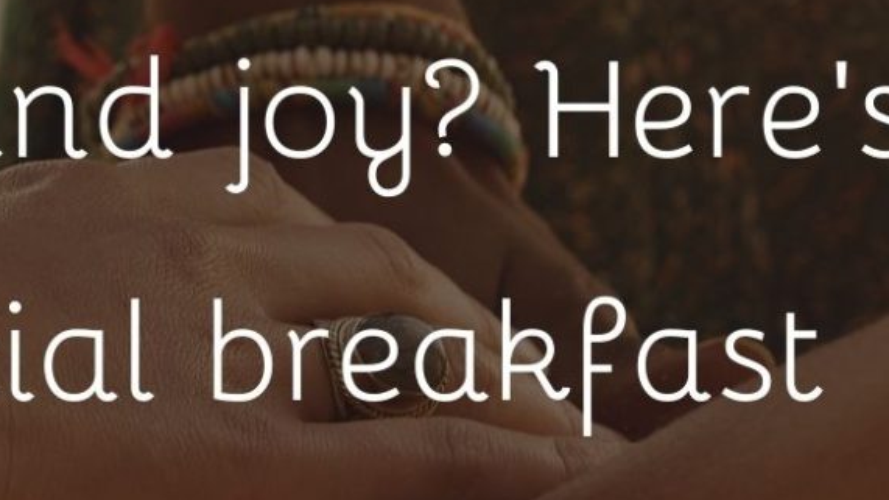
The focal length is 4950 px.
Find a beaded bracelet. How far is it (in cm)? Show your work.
Pixel: (343, 63)
Opposite edges: (151, 45), (511, 91)
Span in the image = √((511 − 151)² + (91 − 45)²) = 363 px
Real span ≈ 6.4 cm
Distance = focal length × real span / span in the image = 4950 × 6.4 / 363 = 87.3 cm
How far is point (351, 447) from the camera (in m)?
0.88
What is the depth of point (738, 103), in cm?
89.2
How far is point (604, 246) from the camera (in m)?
0.91
